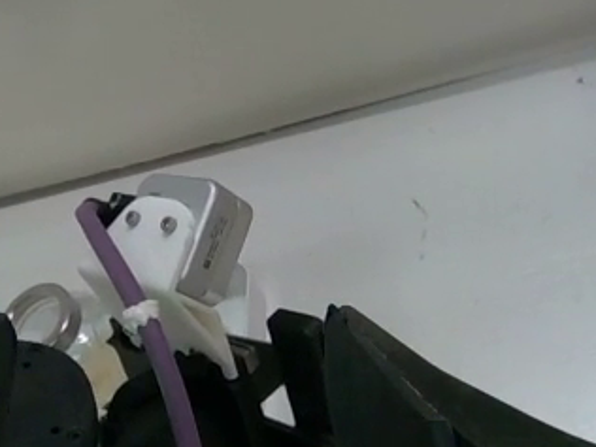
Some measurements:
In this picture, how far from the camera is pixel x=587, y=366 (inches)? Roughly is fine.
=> Pixel x=587, y=366 sits about 21 in away.
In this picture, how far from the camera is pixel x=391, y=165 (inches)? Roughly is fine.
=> Pixel x=391, y=165 sits about 27 in away.
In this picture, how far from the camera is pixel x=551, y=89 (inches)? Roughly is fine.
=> Pixel x=551, y=89 sits about 27 in away.
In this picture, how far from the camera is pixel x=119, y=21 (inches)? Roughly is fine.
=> Pixel x=119, y=21 sits about 26 in away.
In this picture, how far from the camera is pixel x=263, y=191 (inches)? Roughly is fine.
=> Pixel x=263, y=191 sits about 28 in away.
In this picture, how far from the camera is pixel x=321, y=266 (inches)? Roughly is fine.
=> Pixel x=321, y=266 sits about 25 in away.
